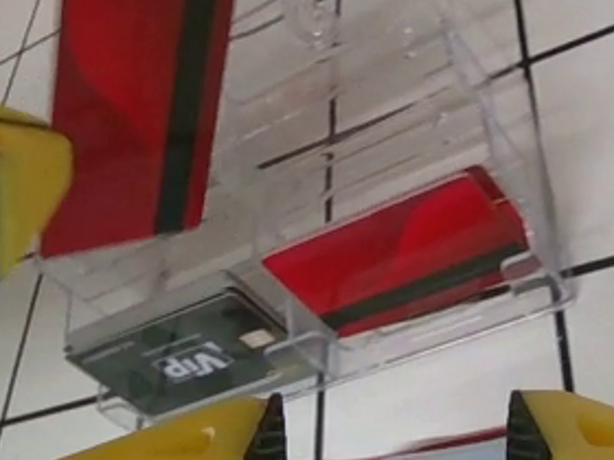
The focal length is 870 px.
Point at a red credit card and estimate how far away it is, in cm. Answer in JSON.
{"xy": [141, 62], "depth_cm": 24.0}
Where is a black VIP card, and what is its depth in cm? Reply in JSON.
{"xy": [185, 358], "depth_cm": 33.7}
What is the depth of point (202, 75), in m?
0.253
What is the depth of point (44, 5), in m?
0.680
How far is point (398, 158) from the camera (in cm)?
37.7
